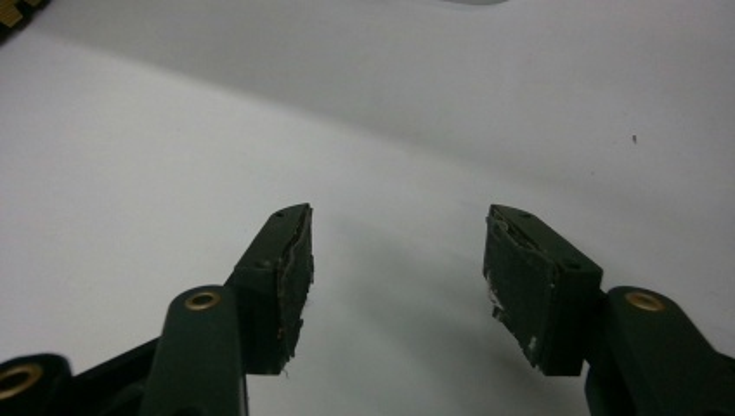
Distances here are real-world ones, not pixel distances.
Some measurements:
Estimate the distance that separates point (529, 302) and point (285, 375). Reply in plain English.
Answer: It comes to 0.078 metres.
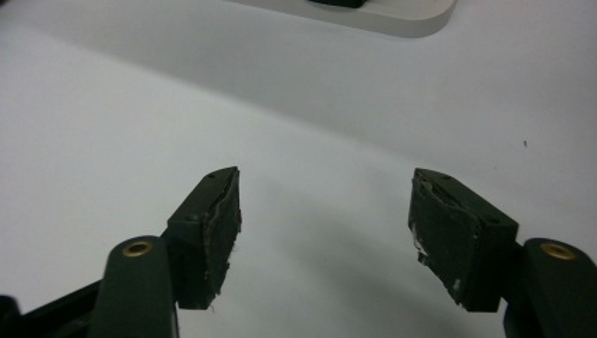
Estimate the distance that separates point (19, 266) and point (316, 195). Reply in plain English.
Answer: It comes to 0.149 metres.
